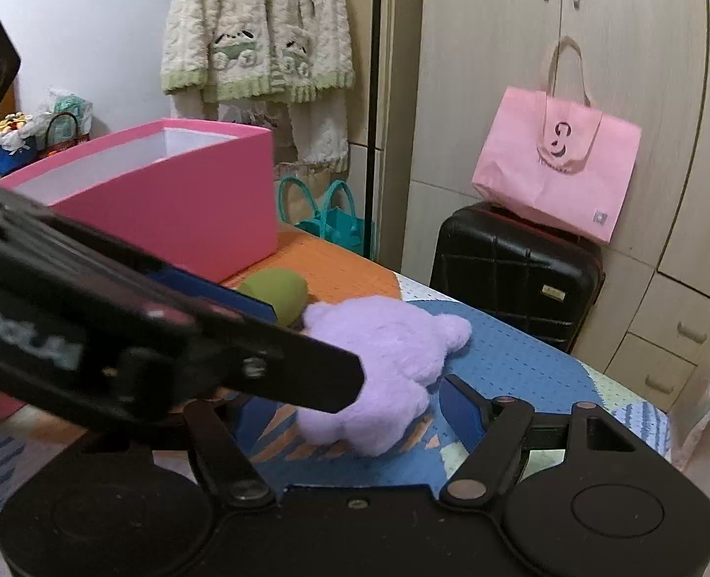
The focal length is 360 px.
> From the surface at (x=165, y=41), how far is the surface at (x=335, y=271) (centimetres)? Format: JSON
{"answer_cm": 88.4}
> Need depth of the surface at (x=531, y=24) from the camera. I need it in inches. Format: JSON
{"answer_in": 23.7}
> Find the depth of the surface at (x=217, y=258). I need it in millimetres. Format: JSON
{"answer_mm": 273}
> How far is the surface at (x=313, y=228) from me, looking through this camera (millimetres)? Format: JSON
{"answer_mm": 1102}
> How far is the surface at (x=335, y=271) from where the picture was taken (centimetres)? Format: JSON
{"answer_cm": 30.5}
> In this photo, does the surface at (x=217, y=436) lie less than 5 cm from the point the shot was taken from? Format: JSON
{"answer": false}
